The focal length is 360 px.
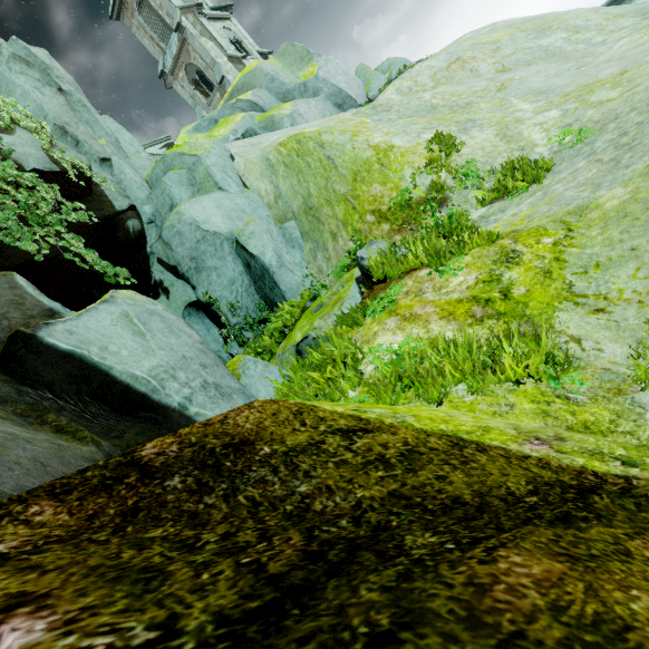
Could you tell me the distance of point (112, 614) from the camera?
26.2 inches

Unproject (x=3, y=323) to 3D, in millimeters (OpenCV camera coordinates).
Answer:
(-2960, -4, 3214)

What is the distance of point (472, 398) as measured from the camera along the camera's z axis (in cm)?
282

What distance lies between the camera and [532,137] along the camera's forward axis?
26.6 ft

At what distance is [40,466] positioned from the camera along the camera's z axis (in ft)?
5.25

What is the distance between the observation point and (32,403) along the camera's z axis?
8.34 feet

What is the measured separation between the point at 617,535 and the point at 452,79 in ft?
60.8

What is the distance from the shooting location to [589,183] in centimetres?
551

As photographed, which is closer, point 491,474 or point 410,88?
point 491,474

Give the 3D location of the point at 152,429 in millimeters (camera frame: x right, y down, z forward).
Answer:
(-1444, 882, 2940)

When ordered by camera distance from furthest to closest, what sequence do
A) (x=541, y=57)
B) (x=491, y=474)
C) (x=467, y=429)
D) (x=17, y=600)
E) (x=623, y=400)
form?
(x=541, y=57) → (x=623, y=400) → (x=467, y=429) → (x=491, y=474) → (x=17, y=600)

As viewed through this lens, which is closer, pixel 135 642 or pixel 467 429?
pixel 135 642

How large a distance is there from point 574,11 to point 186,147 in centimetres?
1739

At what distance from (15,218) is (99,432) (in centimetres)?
505

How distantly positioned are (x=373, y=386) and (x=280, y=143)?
9368mm

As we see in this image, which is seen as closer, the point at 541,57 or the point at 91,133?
the point at 91,133

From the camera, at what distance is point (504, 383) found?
2.99m

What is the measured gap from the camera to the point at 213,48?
28.6 m

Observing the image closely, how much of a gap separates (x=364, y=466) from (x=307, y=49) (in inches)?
1089

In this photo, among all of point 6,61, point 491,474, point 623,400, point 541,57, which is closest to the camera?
point 491,474

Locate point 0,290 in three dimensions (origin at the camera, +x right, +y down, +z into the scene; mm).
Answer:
(-3320, -347, 3568)

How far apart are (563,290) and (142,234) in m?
10.7

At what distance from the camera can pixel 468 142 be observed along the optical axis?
896cm
